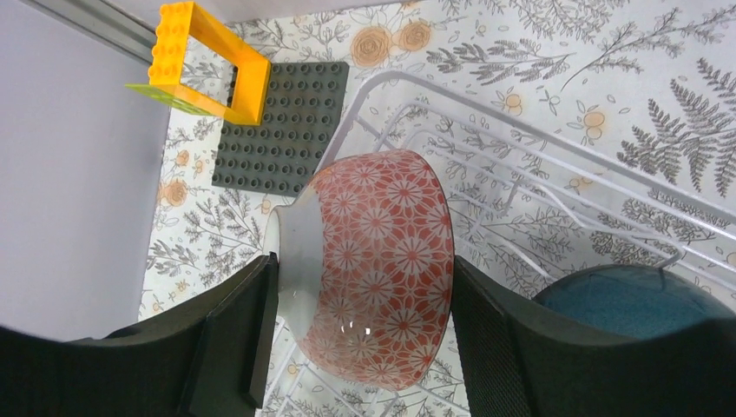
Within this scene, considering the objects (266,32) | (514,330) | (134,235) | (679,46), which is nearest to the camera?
(514,330)

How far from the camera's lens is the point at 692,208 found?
0.781 feet

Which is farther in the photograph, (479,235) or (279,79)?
(279,79)

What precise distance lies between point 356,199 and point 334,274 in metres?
0.026

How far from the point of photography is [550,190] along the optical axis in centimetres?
27.0

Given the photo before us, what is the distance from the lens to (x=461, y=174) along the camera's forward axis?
295 mm

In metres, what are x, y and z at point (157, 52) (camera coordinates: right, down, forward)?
(-0.160, -0.120, 0.278)

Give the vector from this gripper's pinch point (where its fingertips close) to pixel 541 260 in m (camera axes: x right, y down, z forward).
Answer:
(0.126, 0.016, 0.118)

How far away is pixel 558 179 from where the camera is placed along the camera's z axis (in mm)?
269

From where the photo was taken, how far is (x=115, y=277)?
0.423 meters

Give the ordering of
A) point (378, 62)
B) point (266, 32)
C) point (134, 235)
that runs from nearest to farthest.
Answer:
point (378, 62), point (266, 32), point (134, 235)

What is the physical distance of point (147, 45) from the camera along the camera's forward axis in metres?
0.421

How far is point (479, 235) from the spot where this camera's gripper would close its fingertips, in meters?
0.160

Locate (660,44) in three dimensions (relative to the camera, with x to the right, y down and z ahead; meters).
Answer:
(0.200, -0.116, 0.254)

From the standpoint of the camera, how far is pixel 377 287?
0.122m

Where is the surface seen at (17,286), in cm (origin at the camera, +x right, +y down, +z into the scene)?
(-32.9, 6.9, 34.5)

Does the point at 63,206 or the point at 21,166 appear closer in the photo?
the point at 21,166

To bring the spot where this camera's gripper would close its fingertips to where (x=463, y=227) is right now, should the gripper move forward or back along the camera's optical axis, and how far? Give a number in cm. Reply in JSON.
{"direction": "forward", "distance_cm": 14.1}

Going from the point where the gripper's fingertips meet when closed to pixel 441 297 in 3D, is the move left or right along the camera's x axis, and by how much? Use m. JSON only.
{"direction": "right", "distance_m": 0.026}

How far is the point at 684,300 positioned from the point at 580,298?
0.041m

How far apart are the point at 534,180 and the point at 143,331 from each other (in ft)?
0.870

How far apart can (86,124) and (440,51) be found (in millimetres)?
363

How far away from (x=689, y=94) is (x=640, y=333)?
188 millimetres

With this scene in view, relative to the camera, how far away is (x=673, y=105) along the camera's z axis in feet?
0.814

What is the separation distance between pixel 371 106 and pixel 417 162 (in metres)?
0.204

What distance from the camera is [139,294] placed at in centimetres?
43.5
